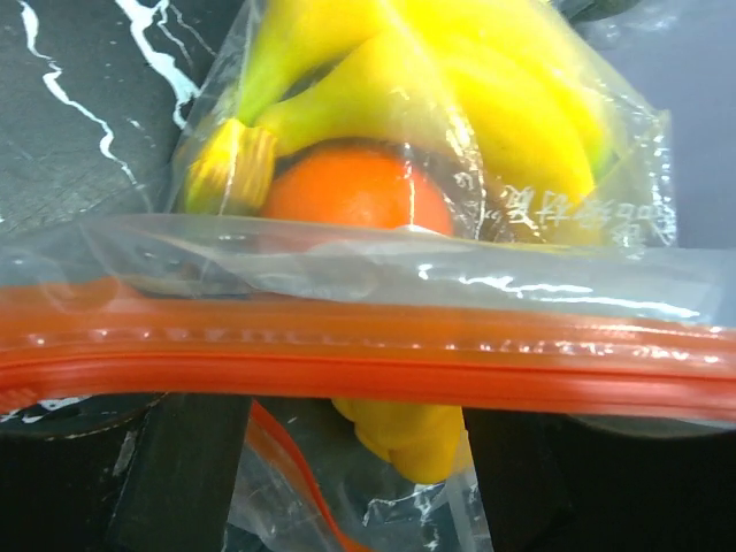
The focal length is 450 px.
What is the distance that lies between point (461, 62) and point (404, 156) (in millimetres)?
39

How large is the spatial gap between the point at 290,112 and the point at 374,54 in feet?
0.110

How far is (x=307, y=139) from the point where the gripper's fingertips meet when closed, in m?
0.068

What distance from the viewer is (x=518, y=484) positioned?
0.300 ft

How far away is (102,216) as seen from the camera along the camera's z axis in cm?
15.1

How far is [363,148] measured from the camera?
0.150m

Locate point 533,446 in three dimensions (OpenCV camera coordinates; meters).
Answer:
(0.032, 0.031, 0.084)

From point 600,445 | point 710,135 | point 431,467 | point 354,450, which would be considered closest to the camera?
point 600,445

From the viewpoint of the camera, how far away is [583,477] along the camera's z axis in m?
0.065

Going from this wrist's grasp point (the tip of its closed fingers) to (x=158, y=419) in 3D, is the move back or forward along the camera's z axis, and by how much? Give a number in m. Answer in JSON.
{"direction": "back", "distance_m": 0.069}

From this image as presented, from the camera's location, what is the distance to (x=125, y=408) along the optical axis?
0.079 m

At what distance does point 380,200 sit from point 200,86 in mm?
92

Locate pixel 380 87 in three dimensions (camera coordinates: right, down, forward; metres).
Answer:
(0.007, -0.063, 0.148)

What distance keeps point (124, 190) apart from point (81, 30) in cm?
5.5

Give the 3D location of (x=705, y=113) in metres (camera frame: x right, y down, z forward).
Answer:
(0.318, -0.152, 0.409)

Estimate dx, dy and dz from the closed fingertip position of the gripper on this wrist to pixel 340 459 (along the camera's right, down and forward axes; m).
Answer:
(-0.007, 0.064, 0.058)

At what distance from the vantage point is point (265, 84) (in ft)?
0.489

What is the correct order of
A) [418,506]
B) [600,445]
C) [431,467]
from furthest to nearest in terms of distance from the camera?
[418,506]
[431,467]
[600,445]

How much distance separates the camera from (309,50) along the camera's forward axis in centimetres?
14.8

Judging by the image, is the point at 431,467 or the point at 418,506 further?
the point at 418,506

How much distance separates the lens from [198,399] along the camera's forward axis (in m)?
0.099

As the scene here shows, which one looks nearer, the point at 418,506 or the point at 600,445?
the point at 600,445

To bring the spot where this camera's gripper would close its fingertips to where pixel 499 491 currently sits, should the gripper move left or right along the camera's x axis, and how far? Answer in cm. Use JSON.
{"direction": "right", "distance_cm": 3.4}

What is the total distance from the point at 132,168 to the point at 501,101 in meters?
0.130

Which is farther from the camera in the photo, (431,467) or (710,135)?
(710,135)

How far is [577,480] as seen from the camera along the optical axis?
0.218 ft

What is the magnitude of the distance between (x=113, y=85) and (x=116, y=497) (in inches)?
5.66
